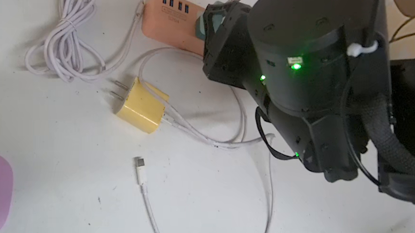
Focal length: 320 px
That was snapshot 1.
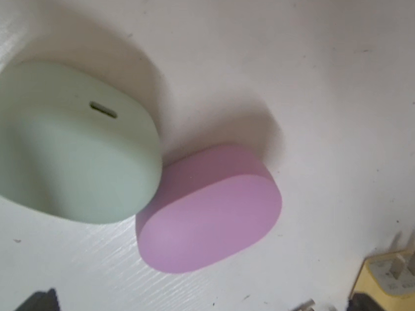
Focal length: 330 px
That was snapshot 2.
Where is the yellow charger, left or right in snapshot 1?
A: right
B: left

B: left

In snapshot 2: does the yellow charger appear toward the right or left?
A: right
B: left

A: right

